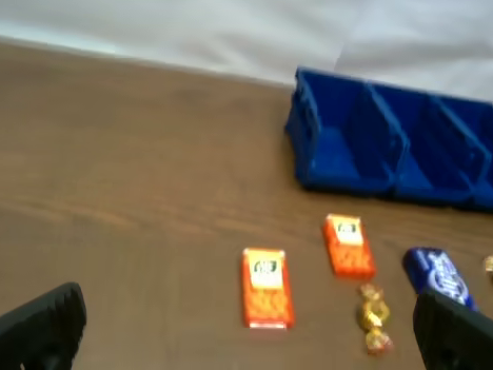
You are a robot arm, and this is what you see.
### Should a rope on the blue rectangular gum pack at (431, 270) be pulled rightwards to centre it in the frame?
no

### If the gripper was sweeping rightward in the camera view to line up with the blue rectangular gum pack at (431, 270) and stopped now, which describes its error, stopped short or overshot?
stopped short

